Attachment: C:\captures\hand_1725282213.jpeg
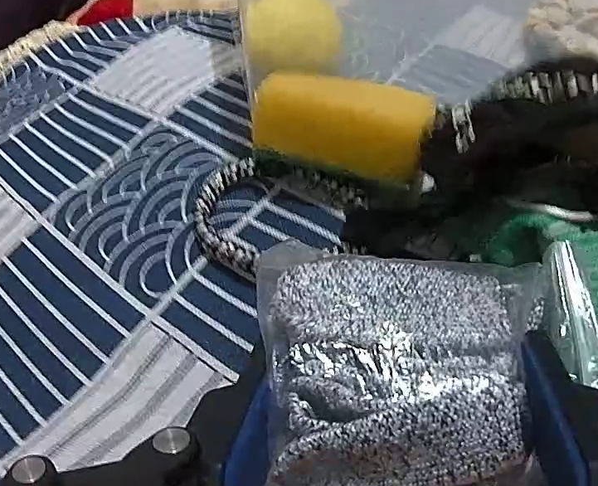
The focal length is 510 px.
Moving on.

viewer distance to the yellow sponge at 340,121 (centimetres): 17.6
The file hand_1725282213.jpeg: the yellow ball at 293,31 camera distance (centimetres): 18.6
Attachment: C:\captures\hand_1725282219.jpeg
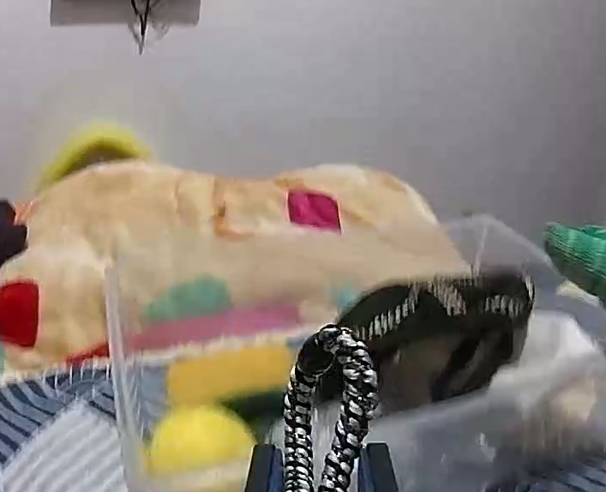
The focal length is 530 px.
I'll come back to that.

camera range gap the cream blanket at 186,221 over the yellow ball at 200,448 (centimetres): 53.7
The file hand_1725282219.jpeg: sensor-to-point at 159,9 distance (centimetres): 135.5
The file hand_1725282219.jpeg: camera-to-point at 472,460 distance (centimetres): 21.2
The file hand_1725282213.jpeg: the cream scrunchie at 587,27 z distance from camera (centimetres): 20.7
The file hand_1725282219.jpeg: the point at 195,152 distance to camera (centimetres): 155.9
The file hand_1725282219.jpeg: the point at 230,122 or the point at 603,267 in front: point at 603,267
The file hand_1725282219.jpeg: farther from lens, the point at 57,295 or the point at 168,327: point at 57,295
